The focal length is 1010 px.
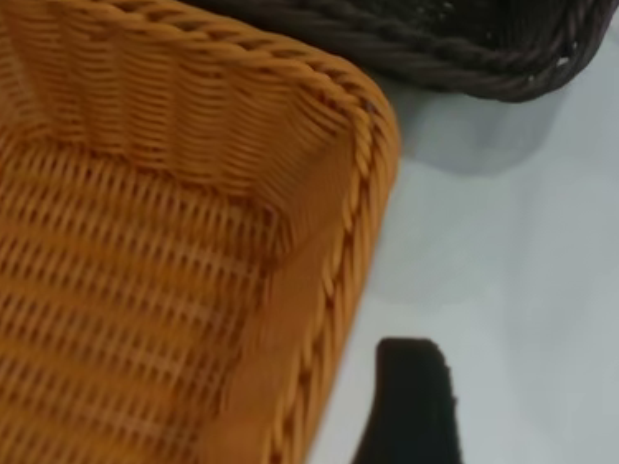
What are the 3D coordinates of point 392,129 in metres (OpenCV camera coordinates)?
(0.028, -0.035, 0.347)

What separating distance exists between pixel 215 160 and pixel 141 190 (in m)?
0.038

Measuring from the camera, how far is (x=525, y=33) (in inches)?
16.42

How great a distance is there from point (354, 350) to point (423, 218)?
65 millimetres

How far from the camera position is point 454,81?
0.374 metres

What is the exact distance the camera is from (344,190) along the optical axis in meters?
0.342

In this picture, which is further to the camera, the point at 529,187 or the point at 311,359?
the point at 529,187

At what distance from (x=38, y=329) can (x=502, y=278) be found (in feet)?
0.631

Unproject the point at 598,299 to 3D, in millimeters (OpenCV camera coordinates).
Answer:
(120, 28, 425)

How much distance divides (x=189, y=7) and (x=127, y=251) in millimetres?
115

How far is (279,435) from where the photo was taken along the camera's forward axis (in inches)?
12.09

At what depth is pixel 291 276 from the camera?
1.247 ft

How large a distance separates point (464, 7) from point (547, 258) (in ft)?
0.400

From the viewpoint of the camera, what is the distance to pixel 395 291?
16.75 inches

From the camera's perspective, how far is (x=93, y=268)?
1.372 ft

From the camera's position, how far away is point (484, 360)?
418 mm

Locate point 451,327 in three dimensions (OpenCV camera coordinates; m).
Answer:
(0.059, 0.040, 0.421)

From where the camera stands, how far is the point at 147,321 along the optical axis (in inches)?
16.09

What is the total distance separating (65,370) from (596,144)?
24.5cm
